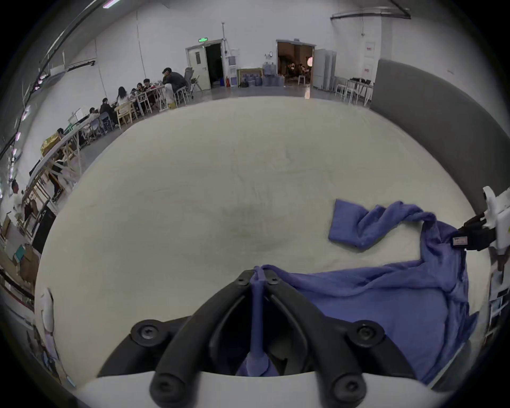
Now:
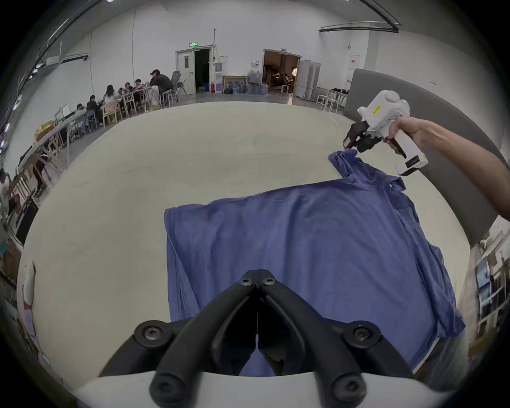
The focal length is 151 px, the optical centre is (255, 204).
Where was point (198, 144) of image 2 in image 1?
[241, 151]
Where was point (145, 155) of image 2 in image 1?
[184, 164]
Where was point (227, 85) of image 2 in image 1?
[242, 78]
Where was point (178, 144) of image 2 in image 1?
[219, 151]
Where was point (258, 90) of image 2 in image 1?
[275, 82]
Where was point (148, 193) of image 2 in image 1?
[203, 210]
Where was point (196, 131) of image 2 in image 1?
[234, 135]
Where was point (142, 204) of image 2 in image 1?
[199, 223]
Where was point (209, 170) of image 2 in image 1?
[263, 183]
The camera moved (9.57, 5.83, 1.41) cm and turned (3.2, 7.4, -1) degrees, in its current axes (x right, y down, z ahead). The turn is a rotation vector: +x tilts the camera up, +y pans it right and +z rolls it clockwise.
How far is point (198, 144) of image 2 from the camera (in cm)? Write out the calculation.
Match in image 1: (241, 151)
Lens distortion: too large to triangulate
Estimated depth ≈ 49.8 cm
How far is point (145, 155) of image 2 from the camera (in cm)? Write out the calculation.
Match in image 1: (184, 164)
Lens distortion: too large to triangulate
Estimated depth ≈ 44.0 cm
